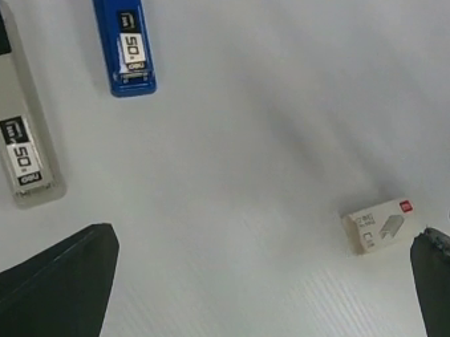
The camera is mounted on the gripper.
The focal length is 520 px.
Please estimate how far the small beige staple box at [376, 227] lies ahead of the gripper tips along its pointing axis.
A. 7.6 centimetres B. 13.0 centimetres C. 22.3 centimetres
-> B
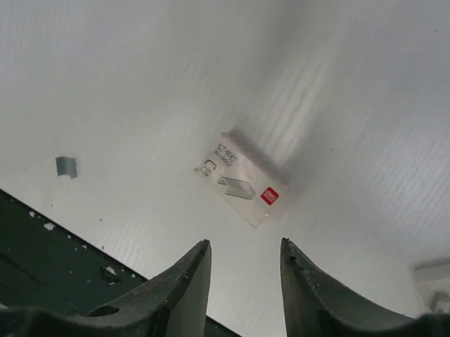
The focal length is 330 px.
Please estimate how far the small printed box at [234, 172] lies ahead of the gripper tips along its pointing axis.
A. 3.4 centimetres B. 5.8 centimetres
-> B
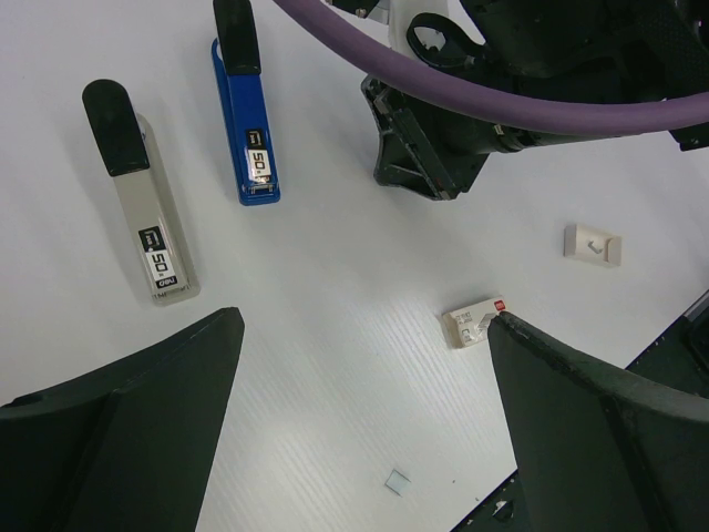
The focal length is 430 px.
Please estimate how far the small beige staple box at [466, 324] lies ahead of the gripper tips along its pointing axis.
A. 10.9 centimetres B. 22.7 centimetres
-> A
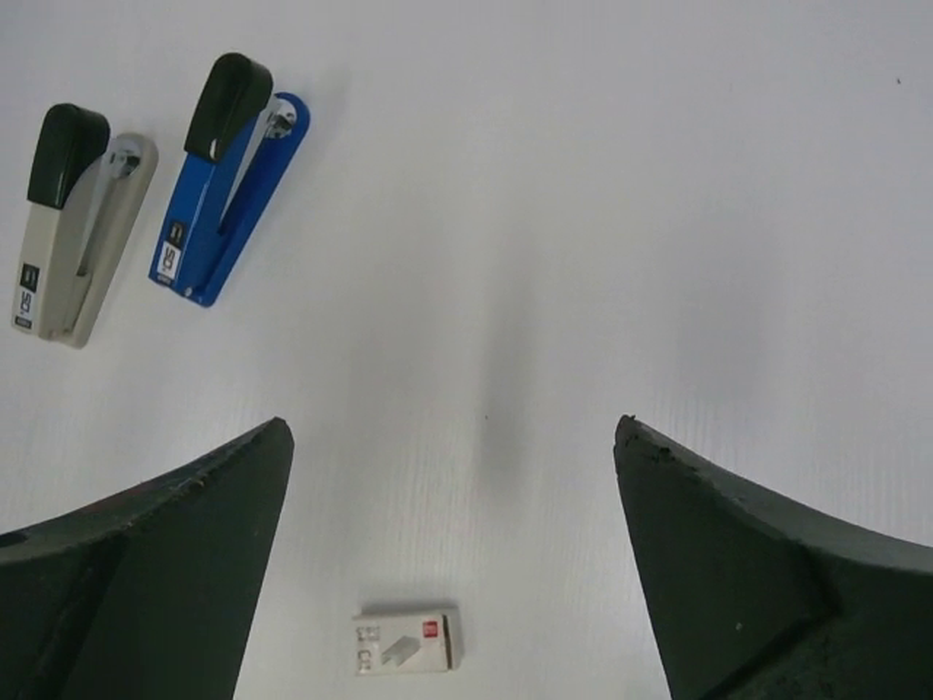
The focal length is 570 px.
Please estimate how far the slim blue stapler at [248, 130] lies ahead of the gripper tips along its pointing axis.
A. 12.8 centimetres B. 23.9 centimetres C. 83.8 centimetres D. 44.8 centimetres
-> B
